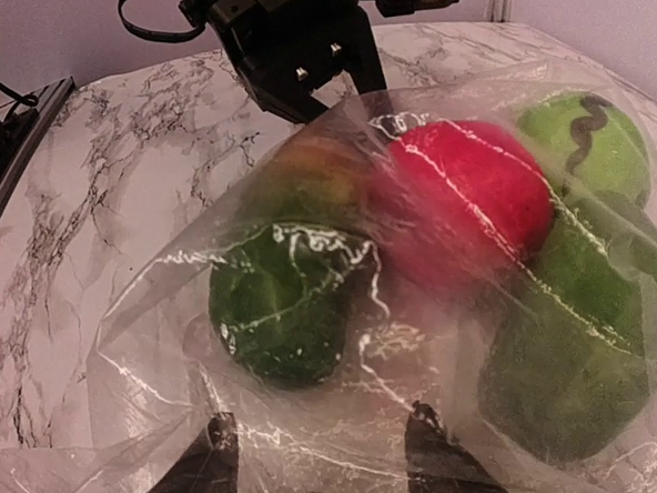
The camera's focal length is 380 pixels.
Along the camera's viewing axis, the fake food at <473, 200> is 4.7 inches out.
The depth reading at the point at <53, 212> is 8.9 inches.
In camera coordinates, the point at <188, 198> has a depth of 8.9 inches.
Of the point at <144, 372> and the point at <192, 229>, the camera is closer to the point at <144, 372>.
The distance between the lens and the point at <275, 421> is 5.0 inches.
